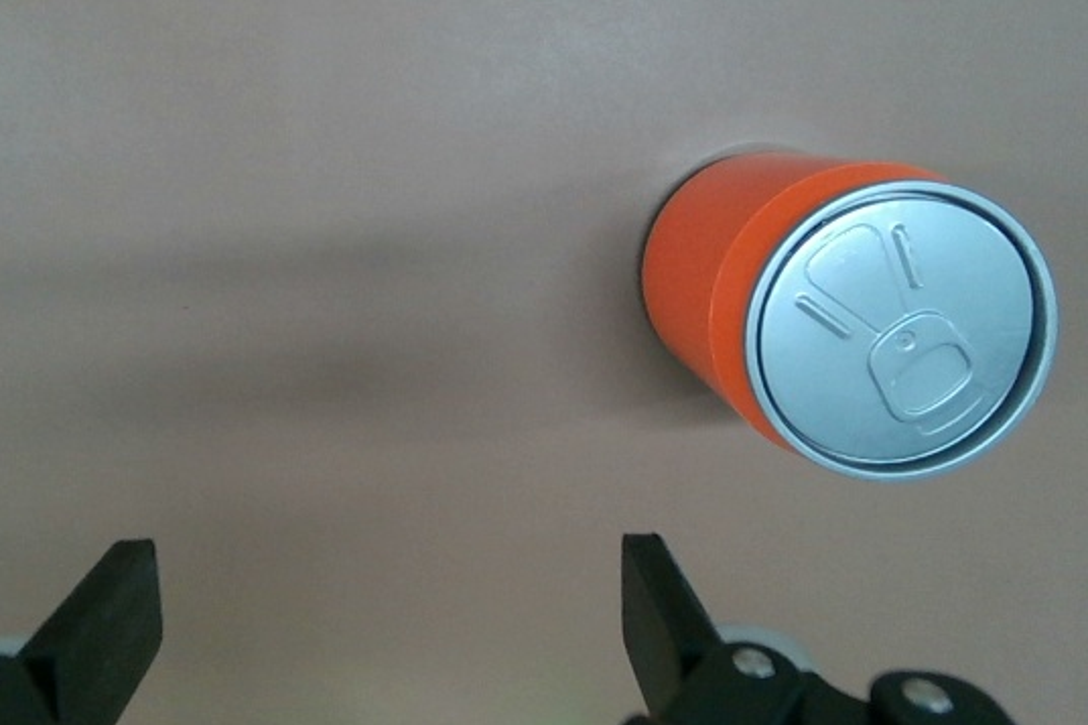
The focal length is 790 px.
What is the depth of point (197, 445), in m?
0.65
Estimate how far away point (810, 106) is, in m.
0.59
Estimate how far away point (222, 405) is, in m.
0.64
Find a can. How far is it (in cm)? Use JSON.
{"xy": [859, 303], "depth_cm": 41.5}
